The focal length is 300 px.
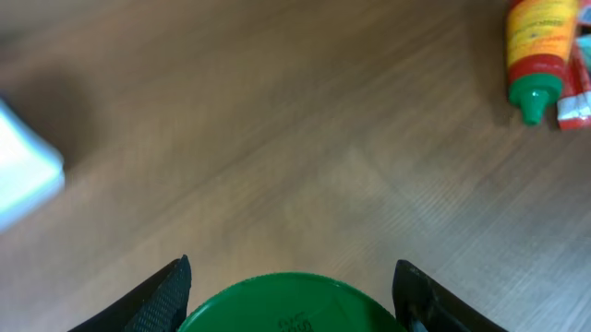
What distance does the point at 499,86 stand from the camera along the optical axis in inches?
12.81

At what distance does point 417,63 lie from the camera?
327 mm

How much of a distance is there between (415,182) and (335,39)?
0.177 m

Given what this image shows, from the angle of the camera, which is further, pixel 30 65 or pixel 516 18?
pixel 516 18

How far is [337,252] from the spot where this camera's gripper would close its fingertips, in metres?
0.157

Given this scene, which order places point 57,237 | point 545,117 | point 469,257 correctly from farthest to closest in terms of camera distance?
1. point 545,117
2. point 469,257
3. point 57,237

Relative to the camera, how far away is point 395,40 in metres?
0.338

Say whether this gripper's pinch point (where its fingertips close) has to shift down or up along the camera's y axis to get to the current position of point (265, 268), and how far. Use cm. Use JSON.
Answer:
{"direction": "down", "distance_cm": 4.6}

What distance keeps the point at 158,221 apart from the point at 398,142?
0.225 m

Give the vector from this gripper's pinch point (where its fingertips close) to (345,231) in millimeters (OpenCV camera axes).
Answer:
(45, 20, 156)

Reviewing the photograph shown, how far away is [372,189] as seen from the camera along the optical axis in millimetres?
267

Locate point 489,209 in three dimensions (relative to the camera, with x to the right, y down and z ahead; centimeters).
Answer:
(17.8, 4.0, 26.9)

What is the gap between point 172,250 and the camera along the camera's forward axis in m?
0.233

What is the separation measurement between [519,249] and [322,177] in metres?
0.181

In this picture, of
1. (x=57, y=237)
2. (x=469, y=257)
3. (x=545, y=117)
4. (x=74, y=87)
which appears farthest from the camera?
(x=545, y=117)

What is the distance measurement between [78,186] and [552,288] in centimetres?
40.2

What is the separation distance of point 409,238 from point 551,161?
17.6 centimetres

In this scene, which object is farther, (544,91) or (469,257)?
(544,91)

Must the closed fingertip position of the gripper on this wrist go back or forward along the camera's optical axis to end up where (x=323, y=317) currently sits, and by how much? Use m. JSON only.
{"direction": "back", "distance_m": 0.018}

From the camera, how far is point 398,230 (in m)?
0.255

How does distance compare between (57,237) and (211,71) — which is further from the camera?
(211,71)

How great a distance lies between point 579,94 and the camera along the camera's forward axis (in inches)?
11.76

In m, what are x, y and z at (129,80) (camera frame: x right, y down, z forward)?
(-0.157, -0.082, 0.287)

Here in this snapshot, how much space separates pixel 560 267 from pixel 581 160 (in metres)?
0.119

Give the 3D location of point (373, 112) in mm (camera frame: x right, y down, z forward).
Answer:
(80, -52, 297)

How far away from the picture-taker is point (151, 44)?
1.001 feet

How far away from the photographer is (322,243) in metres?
0.245
